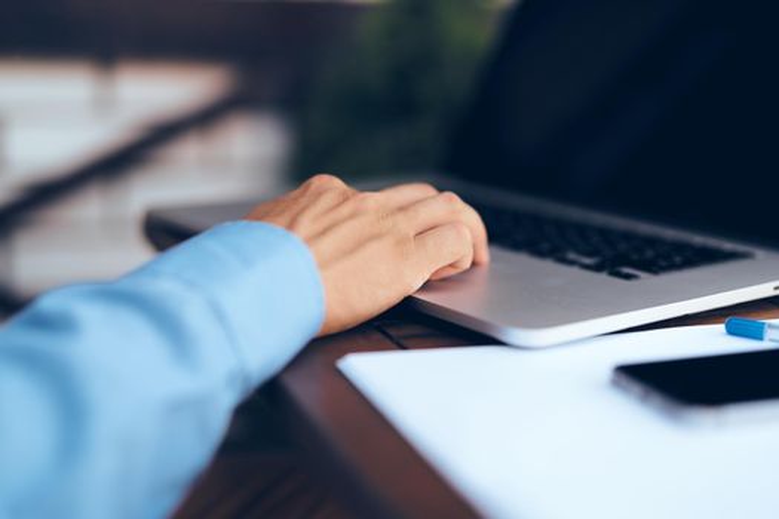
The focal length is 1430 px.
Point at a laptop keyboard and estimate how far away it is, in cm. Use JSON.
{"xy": [597, 246], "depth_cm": 86.9}
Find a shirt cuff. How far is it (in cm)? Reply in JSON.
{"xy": [252, 289], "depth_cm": 66.9}
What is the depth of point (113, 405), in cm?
60.0
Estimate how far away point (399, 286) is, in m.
0.739
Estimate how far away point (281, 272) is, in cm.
68.9
